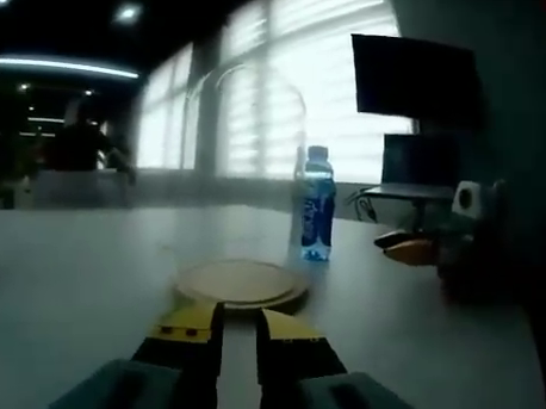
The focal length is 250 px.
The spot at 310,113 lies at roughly 165.4 centimeters from the camera.
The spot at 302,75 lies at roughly 168.5 centimeters from the camera.
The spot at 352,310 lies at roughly 26.5 centimeters from the camera.
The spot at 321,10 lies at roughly 151.7 centimeters from the camera.
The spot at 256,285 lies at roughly 29.3 centimeters from the camera.
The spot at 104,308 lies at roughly 20.9 centimeters from the camera.
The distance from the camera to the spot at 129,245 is 46.1 centimeters.
